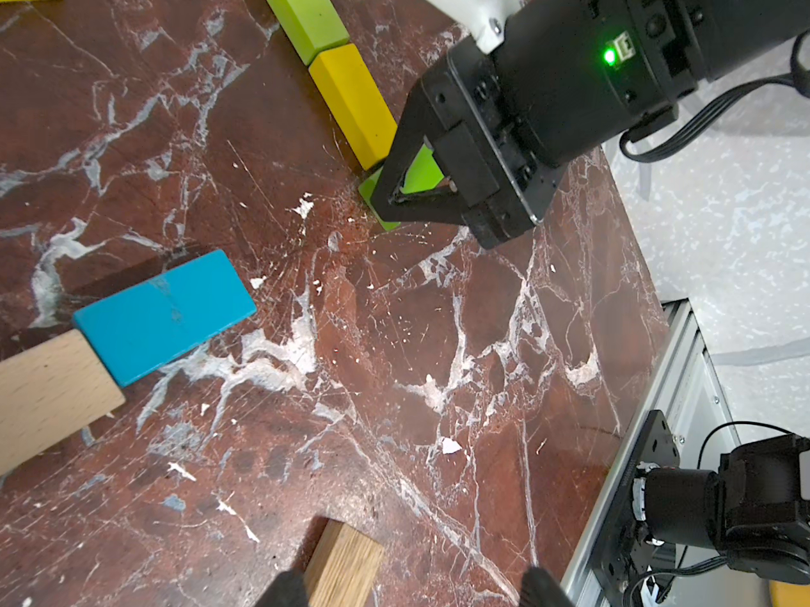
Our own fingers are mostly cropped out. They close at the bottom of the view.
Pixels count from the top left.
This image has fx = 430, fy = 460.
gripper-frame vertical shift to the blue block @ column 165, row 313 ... Up: 23 mm.
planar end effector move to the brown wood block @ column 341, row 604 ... Left: 33 mm, down: 101 mm.
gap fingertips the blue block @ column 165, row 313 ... 138 mm.
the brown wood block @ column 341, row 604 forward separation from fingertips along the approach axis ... 65 mm.
